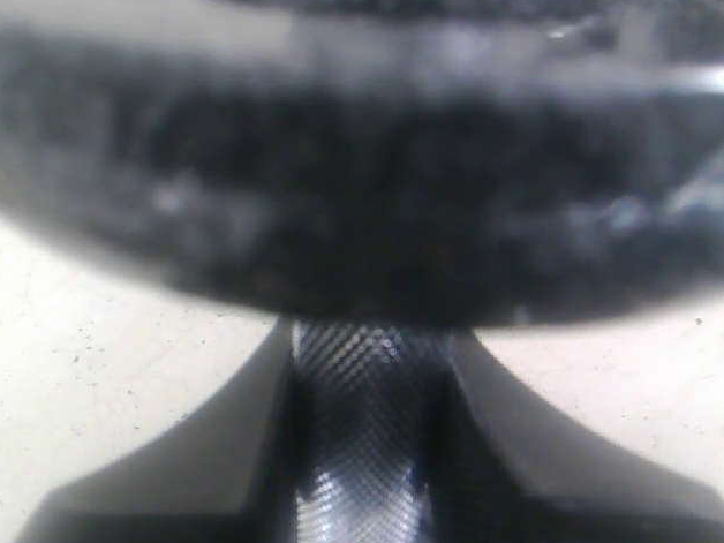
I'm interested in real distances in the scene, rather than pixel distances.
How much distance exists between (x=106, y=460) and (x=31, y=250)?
0.078 meters

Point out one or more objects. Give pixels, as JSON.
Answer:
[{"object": "bar", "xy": [367, 393]}, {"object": "blurred black disc", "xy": [364, 215]}]

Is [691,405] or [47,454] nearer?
[47,454]

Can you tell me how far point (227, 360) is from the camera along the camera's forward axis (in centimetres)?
20.8

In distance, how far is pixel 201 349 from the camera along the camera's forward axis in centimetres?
20.7

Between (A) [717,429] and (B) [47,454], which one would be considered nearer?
(B) [47,454]

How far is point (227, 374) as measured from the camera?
0.682ft

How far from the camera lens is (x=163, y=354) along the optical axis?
205mm

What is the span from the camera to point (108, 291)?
0.667 feet

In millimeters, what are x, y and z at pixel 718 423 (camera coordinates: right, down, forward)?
(147, 62, 239)

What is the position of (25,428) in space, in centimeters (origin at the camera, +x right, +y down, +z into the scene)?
(-11.4, 5.3, 19.8)

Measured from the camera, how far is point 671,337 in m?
0.237

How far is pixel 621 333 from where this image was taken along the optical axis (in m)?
0.233

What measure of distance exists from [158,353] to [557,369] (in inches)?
6.00

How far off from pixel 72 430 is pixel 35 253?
0.063 m

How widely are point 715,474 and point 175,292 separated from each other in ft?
0.745

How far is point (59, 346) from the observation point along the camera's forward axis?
20.0 centimetres
